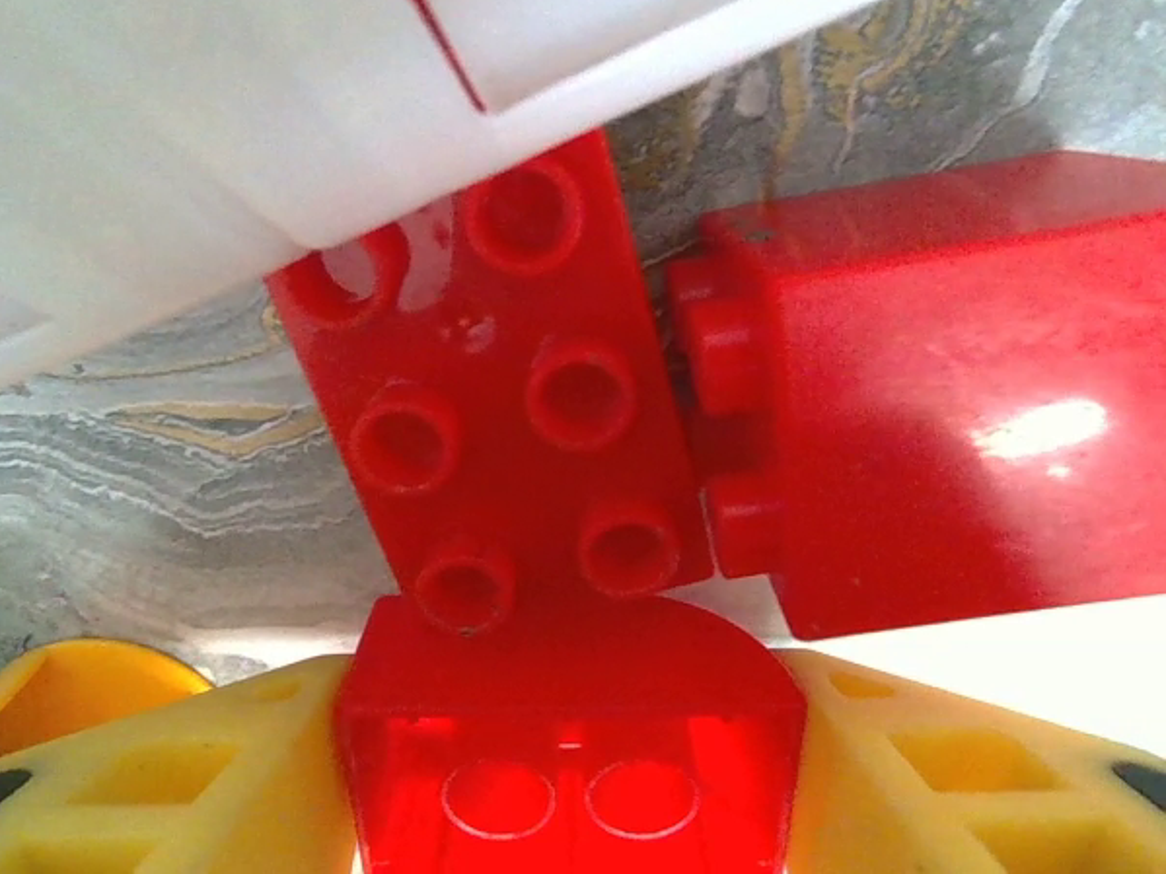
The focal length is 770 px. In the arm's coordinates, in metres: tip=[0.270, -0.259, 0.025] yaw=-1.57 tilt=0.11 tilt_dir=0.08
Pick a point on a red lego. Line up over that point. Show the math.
Red lego: at (569, 709)
Spot straight below the gripper: (563, 695)
Gap right in the image ≈ 0.001 m
Gap up in the image ≈ 0.014 m
Image right, in the arm's axes = (cos(yaw), sin(yaw)) = (cos(-1.57), sin(-1.57)) = (0.001, -1.000)
Image up, in the arm's axes = (-sin(yaw), cos(yaw)) = (1.000, 0.001)
Move = gap right × image right + gap up × image up = 0.001 × (0.001, -1.000) + 0.014 × (1.000, 0.001) = (0.014, -0.001) m
Target = tip + move = (0.270, -0.259) + (0.014, -0.001) = (0.284, -0.260) m
Distance to move = √(0.014² + (-0.001)²) = 0.014 m
Lined up already (within 0.02 m)? 0.014 < 0.02, so yes
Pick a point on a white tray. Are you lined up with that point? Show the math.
White tray: at (154, 115)
Spot straight below the gripper: (563, 695)
Gap right in the image ≈ -0.020 m
Gap up in the image ≈ 0.066 m
Image right, in the arm's axes = (cos(yaw), sin(yaw)) = (cos(-1.57), sin(-1.57)) = (0.001, -1.000)
Image up, in the arm's axes = (-sin(yaw), cos(yaw)) = (1.000, 0.001)
Move = gap right × image right + gap up × image up = -0.020 × (0.001, -1.000) + 0.066 × (1.000, 0.001) = (0.066, 0.020) m
Target = tip + move = (0.270, -0.259) + (0.066, 0.020) = (0.336, -0.239) m
Distance to move = √(0.066² + 0.020²) = 0.069 m
Lined up (within 0.02 m)? 0.069 ≥ 0.02, so no
